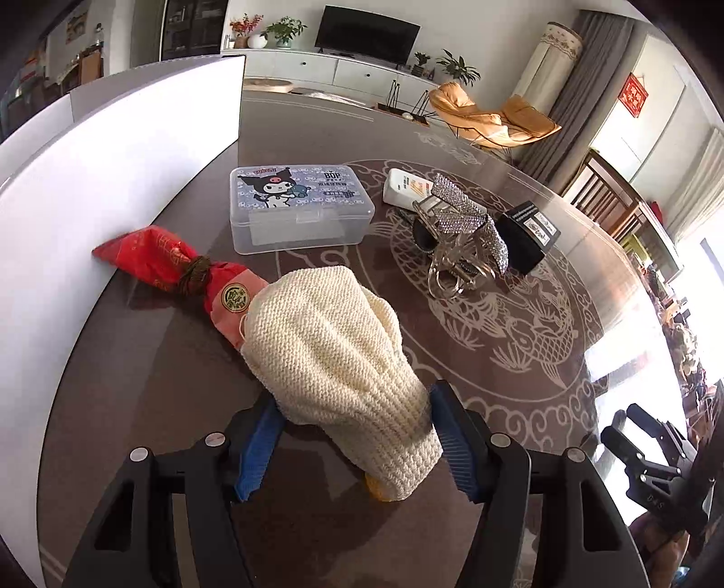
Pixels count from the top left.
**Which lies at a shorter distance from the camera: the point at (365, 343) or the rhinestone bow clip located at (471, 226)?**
The point at (365, 343)

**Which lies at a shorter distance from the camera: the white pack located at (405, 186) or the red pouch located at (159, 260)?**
The red pouch

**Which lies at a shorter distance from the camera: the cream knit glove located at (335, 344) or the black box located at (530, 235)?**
The cream knit glove

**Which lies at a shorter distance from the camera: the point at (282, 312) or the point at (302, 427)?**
The point at (282, 312)

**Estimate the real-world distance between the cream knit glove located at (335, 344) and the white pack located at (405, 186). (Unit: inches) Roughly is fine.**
7 in

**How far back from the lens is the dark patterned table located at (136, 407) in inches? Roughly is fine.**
4 in

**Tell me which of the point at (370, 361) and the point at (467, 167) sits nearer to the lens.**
The point at (370, 361)

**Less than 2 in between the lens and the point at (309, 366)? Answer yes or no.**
No

